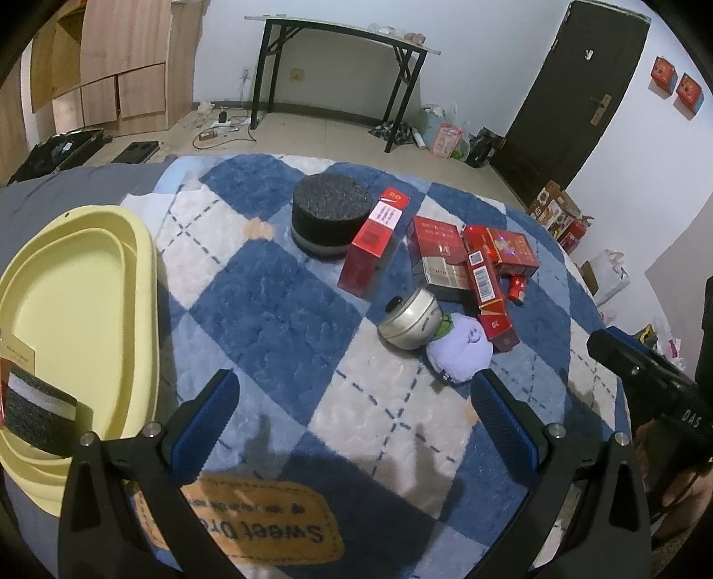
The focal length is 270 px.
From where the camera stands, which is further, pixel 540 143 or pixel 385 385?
pixel 540 143

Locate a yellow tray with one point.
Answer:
(80, 311)

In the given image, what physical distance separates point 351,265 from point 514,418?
160 mm

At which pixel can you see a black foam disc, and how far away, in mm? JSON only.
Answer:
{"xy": [332, 218], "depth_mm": 207}

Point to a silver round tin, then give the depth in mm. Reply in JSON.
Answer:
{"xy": [410, 322], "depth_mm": 191}

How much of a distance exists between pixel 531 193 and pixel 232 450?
7.006 ft

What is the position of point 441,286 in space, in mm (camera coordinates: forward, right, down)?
(237, 79, -7)

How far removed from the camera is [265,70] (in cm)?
129.9

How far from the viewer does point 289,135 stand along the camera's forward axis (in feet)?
4.450

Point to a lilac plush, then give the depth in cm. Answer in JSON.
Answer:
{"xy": [459, 348], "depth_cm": 19.7}

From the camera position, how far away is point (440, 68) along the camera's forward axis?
136.1 cm

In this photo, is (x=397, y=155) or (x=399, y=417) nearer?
(x=399, y=417)

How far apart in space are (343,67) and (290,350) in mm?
1941

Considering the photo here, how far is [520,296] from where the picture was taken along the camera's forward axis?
276mm

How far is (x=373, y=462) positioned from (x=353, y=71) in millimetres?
2028

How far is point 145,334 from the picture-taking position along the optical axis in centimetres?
13.9

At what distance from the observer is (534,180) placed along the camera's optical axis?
5.057ft

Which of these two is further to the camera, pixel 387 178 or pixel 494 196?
pixel 494 196

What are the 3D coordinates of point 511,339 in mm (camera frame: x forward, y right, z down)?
(219, 144, 41)

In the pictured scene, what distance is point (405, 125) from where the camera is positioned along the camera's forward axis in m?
1.663

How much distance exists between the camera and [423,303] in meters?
0.195

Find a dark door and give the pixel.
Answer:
(575,84)
